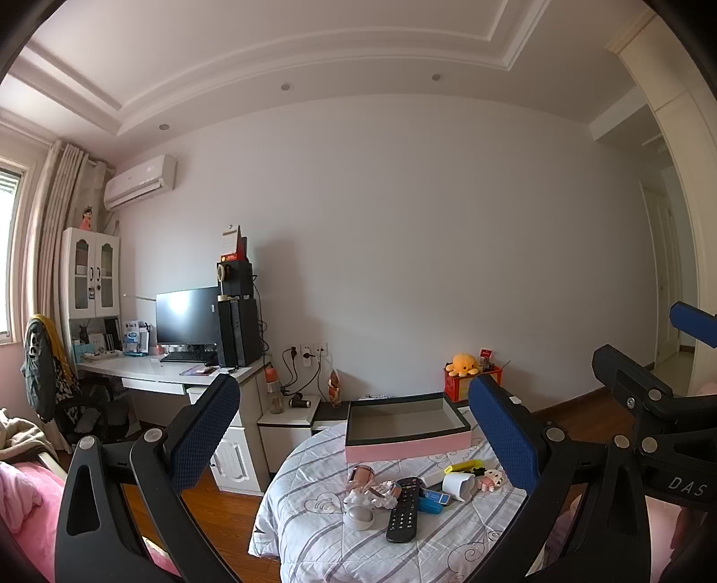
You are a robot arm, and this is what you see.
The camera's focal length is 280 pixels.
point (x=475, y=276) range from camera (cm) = 166.7
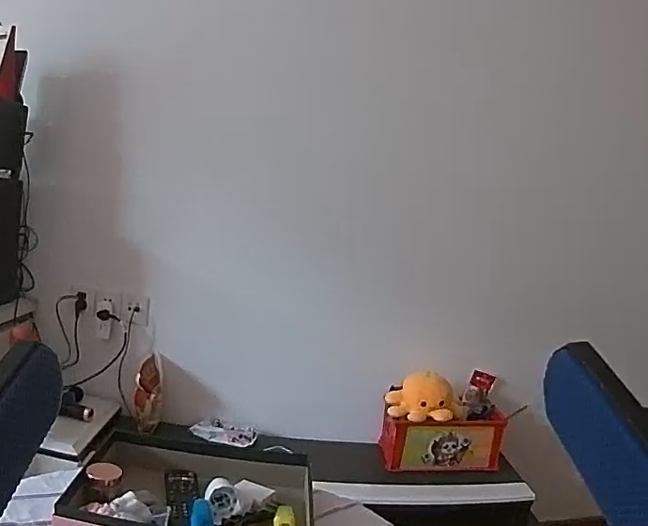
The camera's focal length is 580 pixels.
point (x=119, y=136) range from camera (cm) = 162.7
